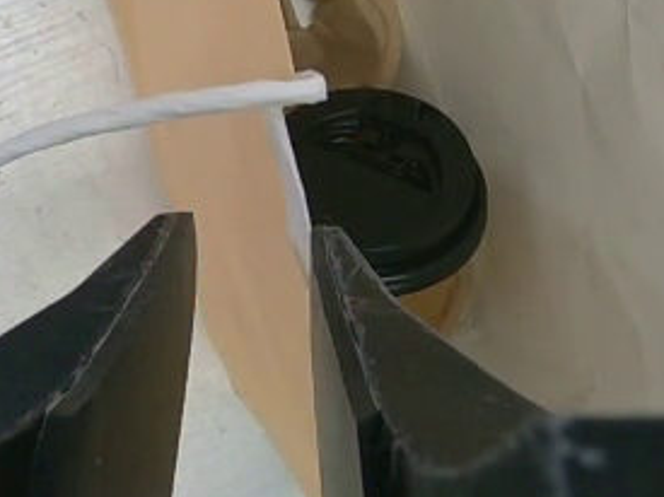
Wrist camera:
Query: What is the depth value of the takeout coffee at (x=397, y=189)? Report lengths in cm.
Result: 34.3 centimetres
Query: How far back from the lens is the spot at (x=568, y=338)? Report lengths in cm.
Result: 35.7 centimetres
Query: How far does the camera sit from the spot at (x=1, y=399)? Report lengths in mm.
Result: 79 millimetres
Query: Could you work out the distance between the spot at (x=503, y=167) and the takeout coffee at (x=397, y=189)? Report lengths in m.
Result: 0.049 metres
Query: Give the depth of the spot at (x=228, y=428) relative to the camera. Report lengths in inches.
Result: 17.5 inches
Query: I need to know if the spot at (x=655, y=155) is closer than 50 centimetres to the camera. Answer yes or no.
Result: yes
